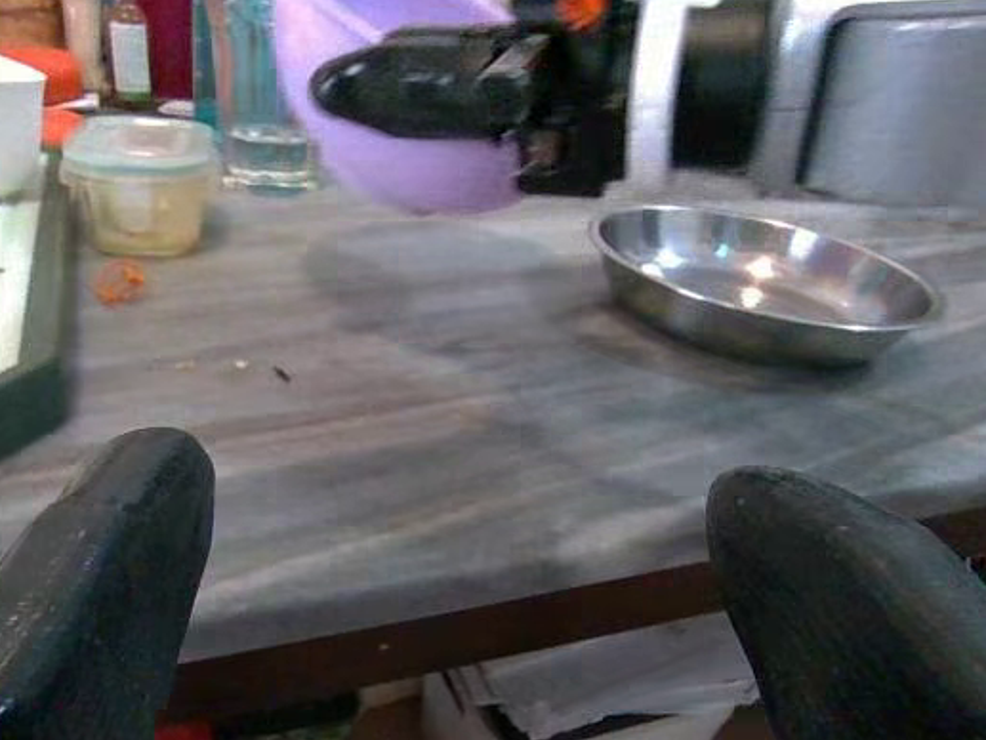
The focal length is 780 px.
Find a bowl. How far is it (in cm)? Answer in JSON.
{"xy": [761, 290], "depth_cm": 36.4}
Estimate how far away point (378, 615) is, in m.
0.194
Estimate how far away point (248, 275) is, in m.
0.331
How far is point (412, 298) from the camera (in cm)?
32.6
